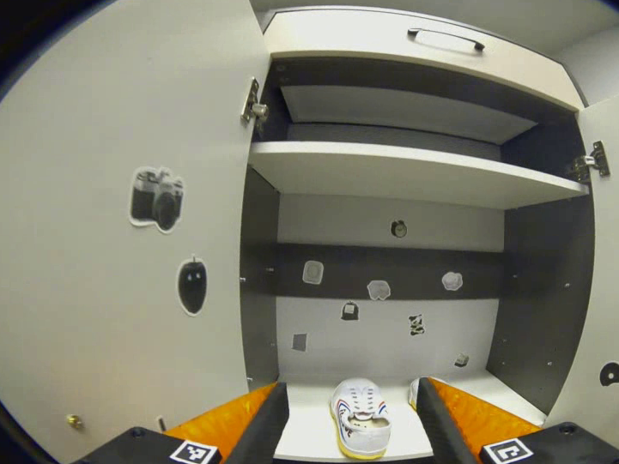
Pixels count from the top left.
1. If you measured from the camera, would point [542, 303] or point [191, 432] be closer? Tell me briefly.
In the depth comparison of point [542, 303] and point [191, 432], the closer one is point [191, 432].
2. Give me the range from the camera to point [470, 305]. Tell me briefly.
Point [470, 305] lies at roughly 51.9cm from the camera.
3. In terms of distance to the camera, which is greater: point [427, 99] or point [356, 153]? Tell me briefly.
As for point [427, 99] and point [356, 153], the farther away is point [427, 99].
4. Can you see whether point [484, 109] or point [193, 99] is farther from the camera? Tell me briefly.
Of point [484, 109] and point [193, 99], the one farther from the camera is point [484, 109].
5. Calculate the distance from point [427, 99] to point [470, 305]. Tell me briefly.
The real-world distance between point [427, 99] and point [470, 305] is approximately 50.2cm.
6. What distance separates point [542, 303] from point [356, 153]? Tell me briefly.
A string stretched from point [542, 303] to point [356, 153] would measure 44.8cm.
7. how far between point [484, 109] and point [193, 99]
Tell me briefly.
The segment joining point [484, 109] and point [193, 99] has a length of 48.2cm.
